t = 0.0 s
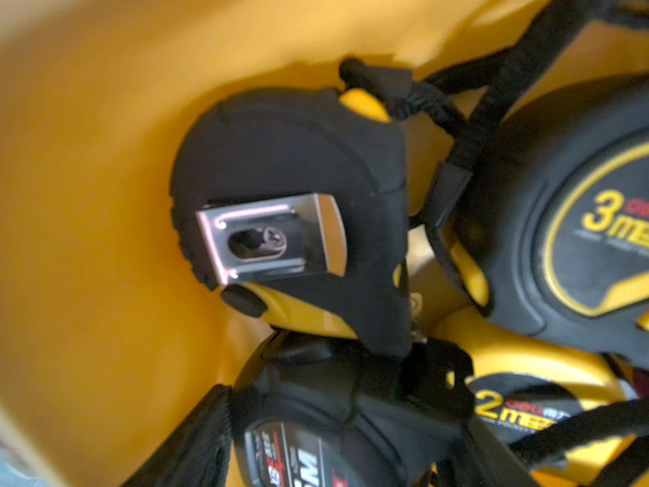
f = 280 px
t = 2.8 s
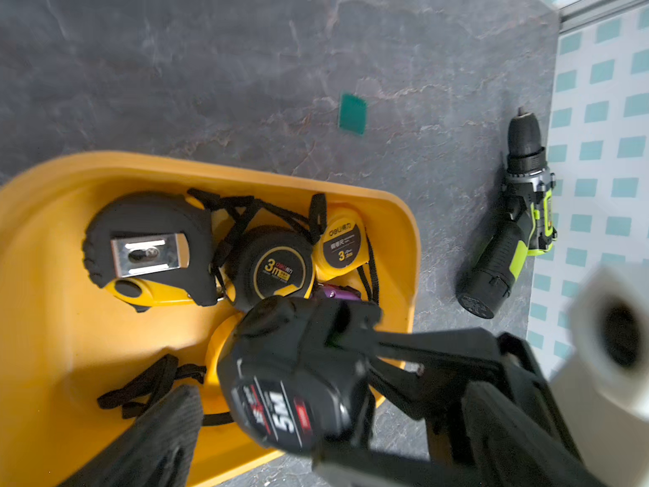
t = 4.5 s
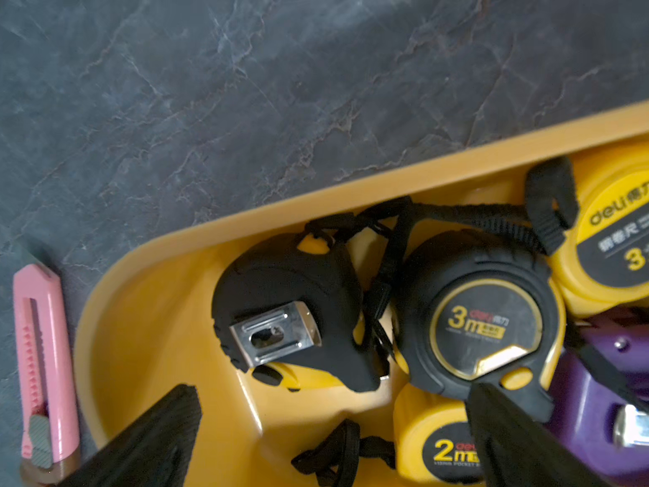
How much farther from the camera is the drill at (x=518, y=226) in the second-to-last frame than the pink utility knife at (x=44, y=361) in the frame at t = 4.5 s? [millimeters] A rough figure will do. 224 millimetres
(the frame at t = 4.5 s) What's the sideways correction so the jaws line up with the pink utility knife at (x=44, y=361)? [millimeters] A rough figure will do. left: 152 millimetres
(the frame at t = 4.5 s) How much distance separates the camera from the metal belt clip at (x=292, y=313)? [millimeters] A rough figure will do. 103 millimetres
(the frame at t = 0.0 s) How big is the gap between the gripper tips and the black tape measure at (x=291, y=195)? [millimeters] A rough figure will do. 70 millimetres
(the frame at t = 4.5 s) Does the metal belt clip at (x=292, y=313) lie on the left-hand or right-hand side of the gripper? left
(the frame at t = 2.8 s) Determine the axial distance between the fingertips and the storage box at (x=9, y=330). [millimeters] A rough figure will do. 28 millimetres
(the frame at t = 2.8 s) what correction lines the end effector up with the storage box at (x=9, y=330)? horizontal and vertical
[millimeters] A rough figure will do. left: 134 millimetres / up: 5 millimetres
